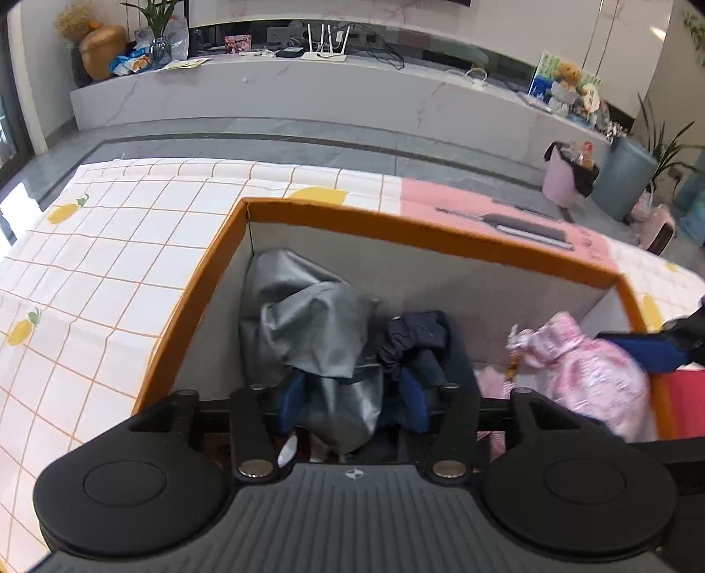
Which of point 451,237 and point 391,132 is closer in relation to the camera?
point 451,237

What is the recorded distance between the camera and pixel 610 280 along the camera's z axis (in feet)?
0.488

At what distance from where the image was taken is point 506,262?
15.9cm

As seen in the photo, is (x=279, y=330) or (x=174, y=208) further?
(x=174, y=208)

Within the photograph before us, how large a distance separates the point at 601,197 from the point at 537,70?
70.7 cm

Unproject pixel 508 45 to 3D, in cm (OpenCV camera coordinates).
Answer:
(74.2, -119.1, 110.5)

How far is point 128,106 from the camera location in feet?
4.171

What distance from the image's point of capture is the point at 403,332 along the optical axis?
0.176 metres

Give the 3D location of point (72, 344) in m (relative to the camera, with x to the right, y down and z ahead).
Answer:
(-0.228, 0.041, 0.193)

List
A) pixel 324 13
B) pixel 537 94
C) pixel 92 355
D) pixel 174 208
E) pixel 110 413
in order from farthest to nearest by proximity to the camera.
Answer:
pixel 537 94 > pixel 324 13 > pixel 174 208 > pixel 92 355 > pixel 110 413

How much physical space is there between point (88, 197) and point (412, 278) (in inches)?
16.37

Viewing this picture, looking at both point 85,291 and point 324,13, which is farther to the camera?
point 324,13

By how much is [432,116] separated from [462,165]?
0.273 m

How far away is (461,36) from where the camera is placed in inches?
44.47

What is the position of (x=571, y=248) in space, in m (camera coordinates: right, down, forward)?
(0.257, -0.054, 0.324)

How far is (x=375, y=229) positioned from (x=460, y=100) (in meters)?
1.384

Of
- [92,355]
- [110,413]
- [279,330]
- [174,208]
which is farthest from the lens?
[174,208]

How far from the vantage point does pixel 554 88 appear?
1145 mm

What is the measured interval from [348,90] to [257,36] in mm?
623

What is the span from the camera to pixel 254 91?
1251mm

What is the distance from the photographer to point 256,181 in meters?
0.332

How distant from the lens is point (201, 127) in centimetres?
128.8

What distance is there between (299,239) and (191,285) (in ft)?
0.214
